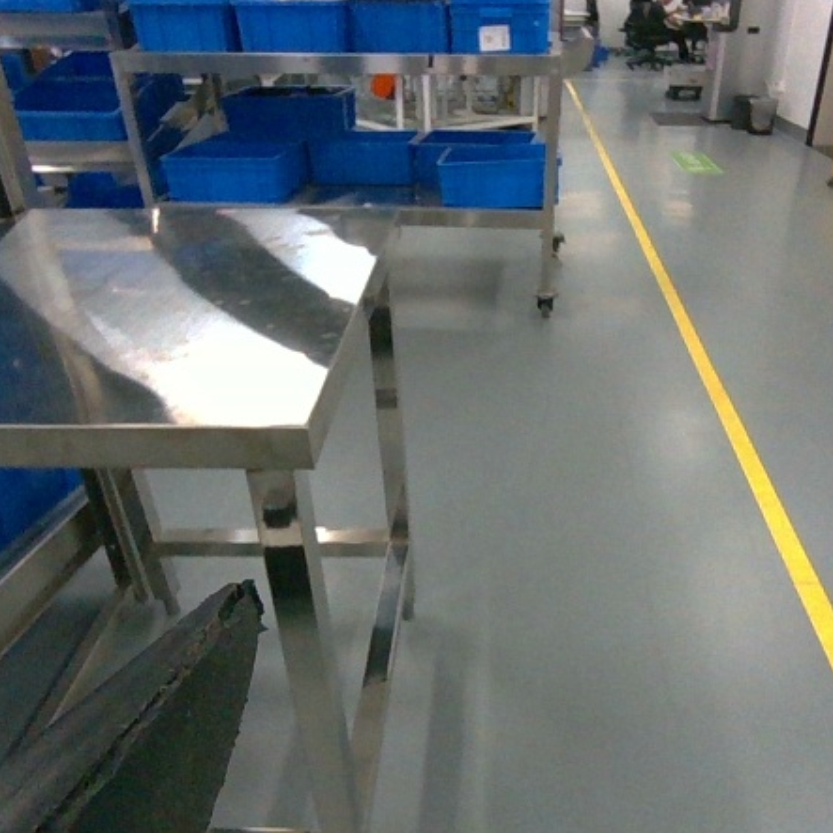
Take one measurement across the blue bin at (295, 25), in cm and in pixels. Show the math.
Physical size ≈ 34.5 cm
Endpoints: (239, 25), (346, 25)
Size in the image = 346 - 239 = 107 px
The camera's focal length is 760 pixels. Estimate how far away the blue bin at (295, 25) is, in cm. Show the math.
Depth = focal length × physical size / size in the image = 760 × 34.5 / 107 = 245.0 cm
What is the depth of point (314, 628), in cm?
65.9
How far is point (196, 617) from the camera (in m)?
0.090
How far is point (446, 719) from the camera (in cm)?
126.6
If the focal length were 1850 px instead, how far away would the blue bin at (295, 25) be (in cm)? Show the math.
Depth = focal length × physical size / size in the image = 1850 × 34.5 / 107 = 596.5 cm
